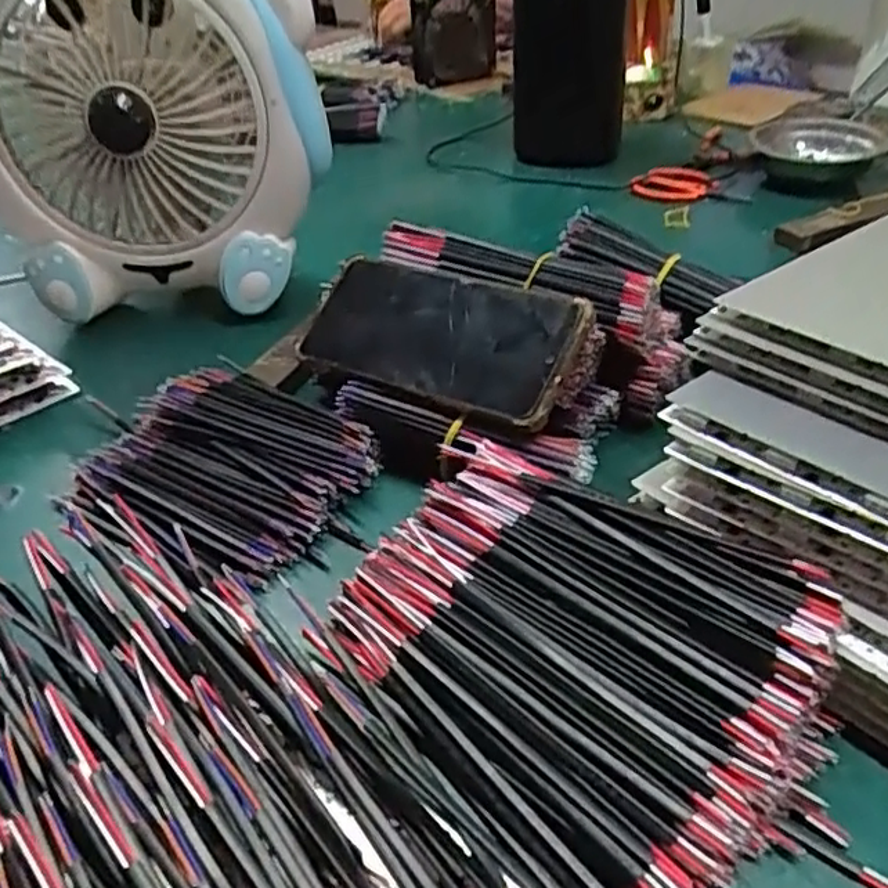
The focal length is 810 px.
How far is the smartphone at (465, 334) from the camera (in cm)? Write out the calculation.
Edges: (323, 302), (570, 379)
Physical size parallel to the image plane ≈ 14.8 cm
Size in the image = sqrt((570 - 323)^2 + (379 - 302)^2) = 259 px
Distance from the camera = focal length * physical size / size in the image = 810 * 14.8 / 259 = 46.3 cm
